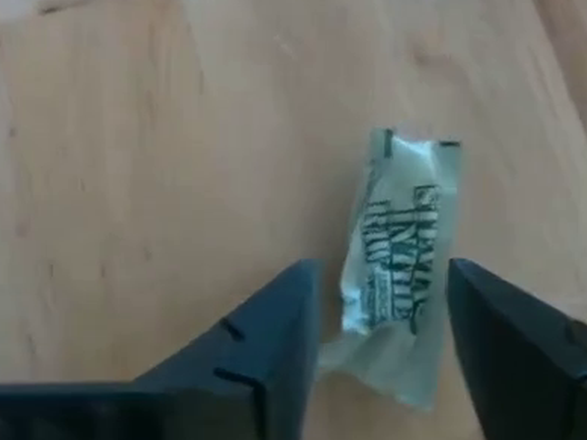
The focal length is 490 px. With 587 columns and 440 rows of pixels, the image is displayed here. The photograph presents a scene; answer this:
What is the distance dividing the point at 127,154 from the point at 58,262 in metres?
0.028

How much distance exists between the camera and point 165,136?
11.7 centimetres

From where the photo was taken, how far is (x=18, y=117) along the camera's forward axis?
0.119 m

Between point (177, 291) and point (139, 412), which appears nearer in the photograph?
point (139, 412)

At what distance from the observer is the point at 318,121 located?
117 mm

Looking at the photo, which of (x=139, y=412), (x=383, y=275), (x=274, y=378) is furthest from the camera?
(x=383, y=275)

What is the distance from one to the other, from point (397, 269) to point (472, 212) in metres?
0.026

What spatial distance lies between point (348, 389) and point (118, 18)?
10.2 centimetres

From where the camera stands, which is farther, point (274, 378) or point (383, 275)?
point (383, 275)

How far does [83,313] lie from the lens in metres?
0.112

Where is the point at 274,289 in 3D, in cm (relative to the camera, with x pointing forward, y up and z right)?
(9.0, -1.2, -0.3)

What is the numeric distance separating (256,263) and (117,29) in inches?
2.58

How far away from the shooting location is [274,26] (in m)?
0.120

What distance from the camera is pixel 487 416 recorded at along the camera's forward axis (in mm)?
84

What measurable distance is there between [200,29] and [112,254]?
5.7 cm

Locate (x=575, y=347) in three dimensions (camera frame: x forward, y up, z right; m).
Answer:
(0.062, -0.017, 0.038)

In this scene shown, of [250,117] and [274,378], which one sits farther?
[250,117]

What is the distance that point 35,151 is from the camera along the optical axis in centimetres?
11.7

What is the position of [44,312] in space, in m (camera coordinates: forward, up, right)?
(0.113, -0.020, -0.053)

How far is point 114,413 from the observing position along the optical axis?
0.037 meters

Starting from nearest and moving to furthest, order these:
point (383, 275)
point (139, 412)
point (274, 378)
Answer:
point (139, 412) → point (274, 378) → point (383, 275)

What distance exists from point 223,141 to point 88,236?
0.036 m

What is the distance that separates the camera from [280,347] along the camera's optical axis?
73 mm
